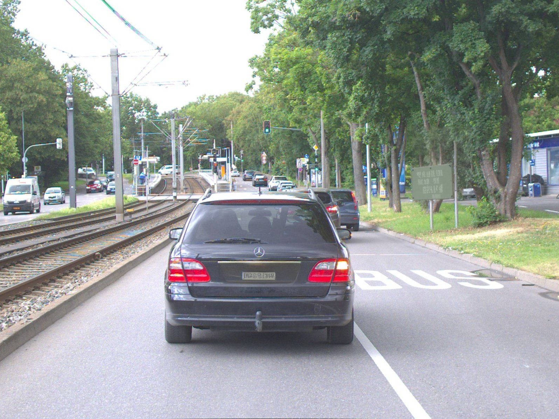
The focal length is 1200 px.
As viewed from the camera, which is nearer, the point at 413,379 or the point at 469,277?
the point at 413,379

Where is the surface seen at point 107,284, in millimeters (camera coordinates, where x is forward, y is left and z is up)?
(17072, 2465, -1061)

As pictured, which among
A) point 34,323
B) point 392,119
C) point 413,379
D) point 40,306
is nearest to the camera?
point 413,379

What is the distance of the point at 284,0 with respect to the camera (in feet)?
206

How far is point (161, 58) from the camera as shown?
5142 cm

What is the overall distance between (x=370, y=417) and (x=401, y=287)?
10396mm

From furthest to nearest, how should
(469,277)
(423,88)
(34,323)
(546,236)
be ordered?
(423,88) → (546,236) → (469,277) → (34,323)

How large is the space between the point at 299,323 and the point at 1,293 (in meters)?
8.09

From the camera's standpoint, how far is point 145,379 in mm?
9594

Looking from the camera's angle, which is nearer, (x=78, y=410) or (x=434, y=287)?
(x=78, y=410)

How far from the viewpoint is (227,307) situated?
33.3 feet

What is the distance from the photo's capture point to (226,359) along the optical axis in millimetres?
10752

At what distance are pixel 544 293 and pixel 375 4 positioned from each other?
13.2m

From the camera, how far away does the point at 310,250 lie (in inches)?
405

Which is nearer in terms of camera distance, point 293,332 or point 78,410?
point 78,410

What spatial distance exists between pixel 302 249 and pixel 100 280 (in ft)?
26.5

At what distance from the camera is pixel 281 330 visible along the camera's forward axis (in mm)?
10094

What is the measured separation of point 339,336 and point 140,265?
11187 millimetres

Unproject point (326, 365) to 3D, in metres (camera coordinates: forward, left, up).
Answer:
(10.40, -0.41, -1.34)

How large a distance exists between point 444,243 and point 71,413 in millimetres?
22133

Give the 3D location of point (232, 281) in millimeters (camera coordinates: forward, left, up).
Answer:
(10235, 398, -610)

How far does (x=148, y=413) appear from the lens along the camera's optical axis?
319 inches

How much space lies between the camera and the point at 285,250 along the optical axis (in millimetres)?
10265
